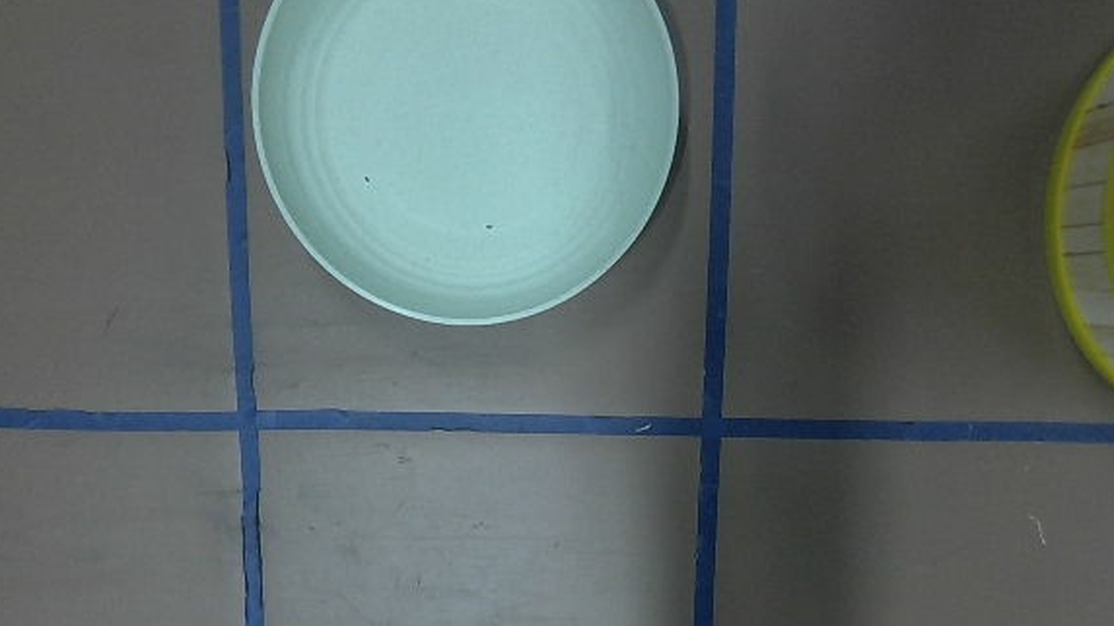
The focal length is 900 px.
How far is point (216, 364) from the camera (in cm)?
46.7
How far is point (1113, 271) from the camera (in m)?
0.387
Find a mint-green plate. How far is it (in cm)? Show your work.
Location: (467, 119)
Edges: (257, 141), (675, 141)
Size in the image = 675 - 257 = 418 px
Real size ≈ 19.7 cm
Distance = focal length × real size / size in the image = 900 × 19.7 / 418 = 42.4 cm
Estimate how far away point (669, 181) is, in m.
0.443
